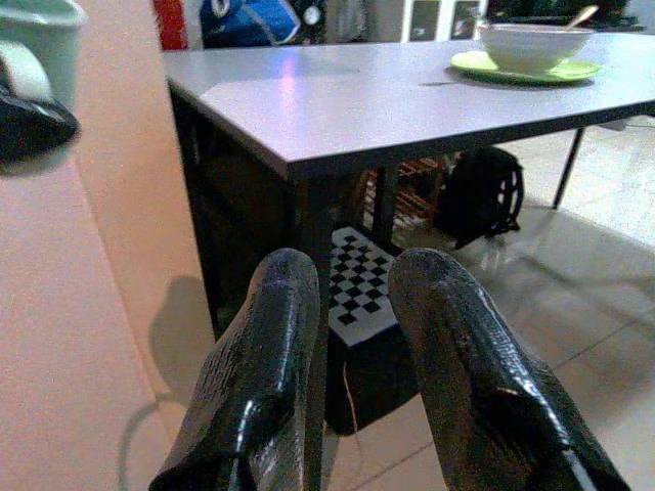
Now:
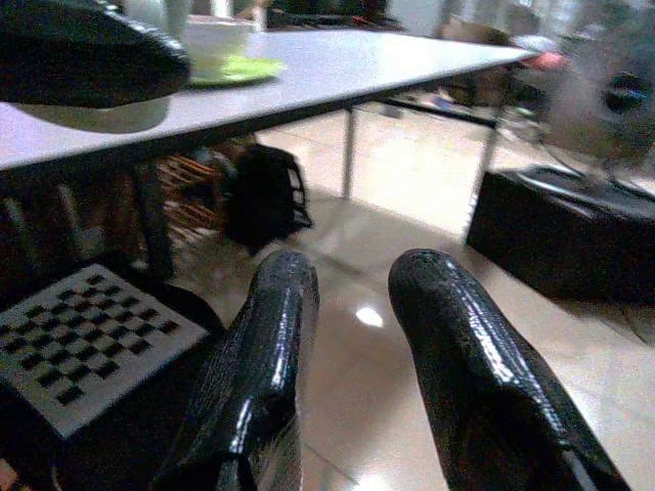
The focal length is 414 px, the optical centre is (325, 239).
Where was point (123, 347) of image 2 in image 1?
[381, 294]
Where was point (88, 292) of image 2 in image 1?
[346, 246]
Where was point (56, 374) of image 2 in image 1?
[335, 302]
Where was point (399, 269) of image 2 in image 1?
on the gripper
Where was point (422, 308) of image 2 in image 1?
on the gripper
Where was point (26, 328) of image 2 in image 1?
hidden
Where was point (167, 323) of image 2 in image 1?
hidden
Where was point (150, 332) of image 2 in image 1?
hidden
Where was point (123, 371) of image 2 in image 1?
[384, 311]
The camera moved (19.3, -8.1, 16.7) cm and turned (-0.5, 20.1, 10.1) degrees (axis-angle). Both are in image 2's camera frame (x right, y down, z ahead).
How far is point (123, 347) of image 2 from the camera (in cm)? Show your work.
Same point in image 1: (381, 294)
Lens distortion: small
With the camera's turn undone = (381, 294) rotated by (0.5, -20.1, -10.1) degrees = (243, 293)
Shift in x = 243 - 123 = 120 px
Pixels from centre = 243 - 325 = -82 px
Depth = (focal length × move right - pixels from centre × move ahead) / shift = (414 × 19.3 - (-82) × 16.7) / 120 = (7990.2 - (-1369.4)) / 120 = 9359.6 / 120 = 78.0 cm
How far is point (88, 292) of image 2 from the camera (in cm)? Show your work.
Same point in image 1: (346, 246)
Lens distortion: small
With the camera's turn undone = (346, 246) rotated by (0.5, -20.1, -10.1) degrees = (198, 252)
Shift in x = 198 - 88 = 110 px
Pixels from centre = 198 - 325 = -127 px
Depth = (focal length × move right - pixels from centre × move ahead) / shift = (414 × 19.3 - (-127) × 16.7) / 110 = (7990.2 - (-2120.9)) / 110 = 10111.1 / 110 = 91.9 cm
